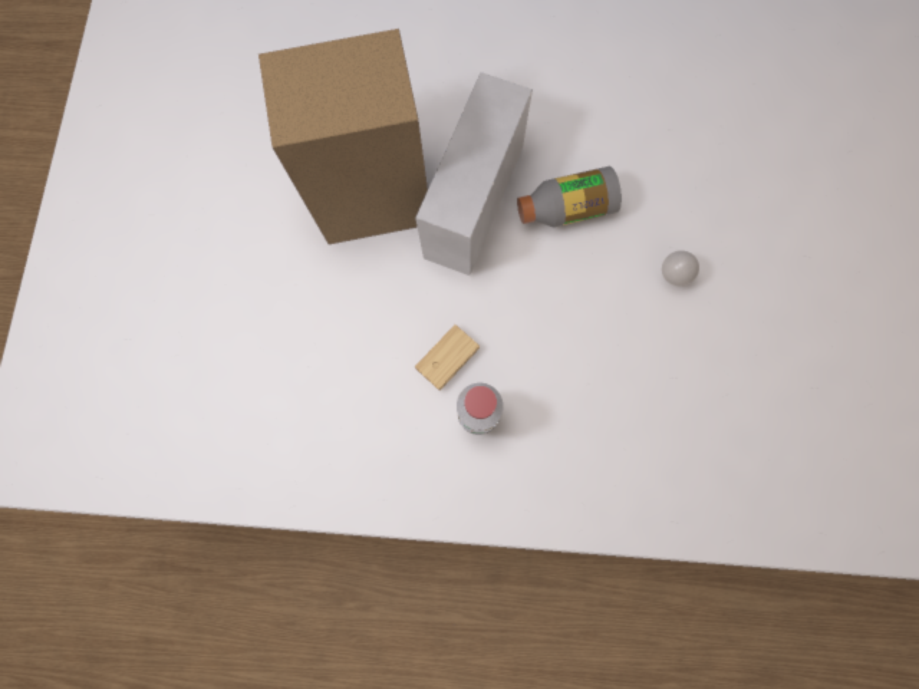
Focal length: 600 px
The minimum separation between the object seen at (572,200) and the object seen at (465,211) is 20 mm.
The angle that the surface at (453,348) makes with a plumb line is 90°.
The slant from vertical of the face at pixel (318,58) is 90°.
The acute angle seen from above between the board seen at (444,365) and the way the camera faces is 45°.
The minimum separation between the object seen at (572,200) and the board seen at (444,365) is 139 mm.
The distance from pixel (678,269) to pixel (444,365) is 275 mm.
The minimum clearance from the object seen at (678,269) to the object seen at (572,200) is 74 mm.
